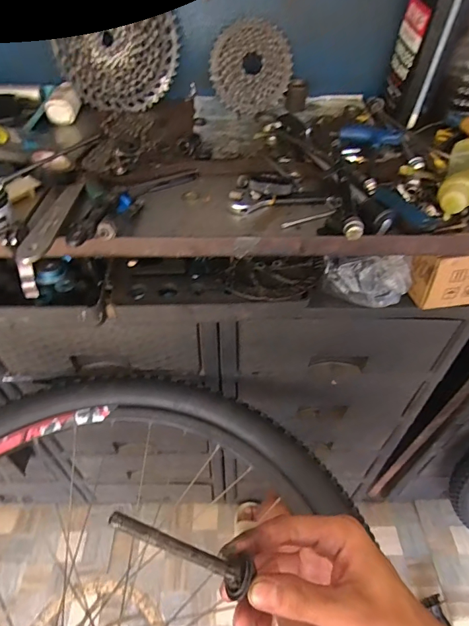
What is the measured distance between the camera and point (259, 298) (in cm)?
48.5

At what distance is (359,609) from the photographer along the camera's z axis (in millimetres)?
246

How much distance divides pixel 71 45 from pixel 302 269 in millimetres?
498

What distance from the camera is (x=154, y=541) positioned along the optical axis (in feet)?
0.790

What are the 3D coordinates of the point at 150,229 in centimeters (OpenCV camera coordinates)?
(-9.9, -9.7, 46.8)

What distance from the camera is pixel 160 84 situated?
642 mm

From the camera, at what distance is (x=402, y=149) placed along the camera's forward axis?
57.7 cm

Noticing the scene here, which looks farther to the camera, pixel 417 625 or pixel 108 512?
pixel 108 512

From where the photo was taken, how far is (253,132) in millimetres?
623

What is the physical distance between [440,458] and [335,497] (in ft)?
1.801

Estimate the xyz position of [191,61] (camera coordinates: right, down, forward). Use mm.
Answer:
(-71, -417, 663)

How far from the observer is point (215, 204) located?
1.601ft

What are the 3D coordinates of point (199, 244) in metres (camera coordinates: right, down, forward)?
(-0.038, -0.073, 0.427)

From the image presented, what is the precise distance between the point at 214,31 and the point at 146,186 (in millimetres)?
309

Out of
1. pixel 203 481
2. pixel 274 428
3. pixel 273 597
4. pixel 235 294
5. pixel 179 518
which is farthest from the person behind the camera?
pixel 179 518

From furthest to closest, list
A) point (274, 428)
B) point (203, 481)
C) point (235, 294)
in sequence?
point (203, 481), point (274, 428), point (235, 294)

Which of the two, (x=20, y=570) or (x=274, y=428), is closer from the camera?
(x=274, y=428)

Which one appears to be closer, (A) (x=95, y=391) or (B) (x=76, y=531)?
(A) (x=95, y=391)

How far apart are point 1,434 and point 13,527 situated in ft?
2.244

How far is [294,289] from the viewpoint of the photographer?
498 millimetres

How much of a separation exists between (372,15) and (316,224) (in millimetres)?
429

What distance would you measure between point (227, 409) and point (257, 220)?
0.931 feet

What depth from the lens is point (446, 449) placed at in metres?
0.879
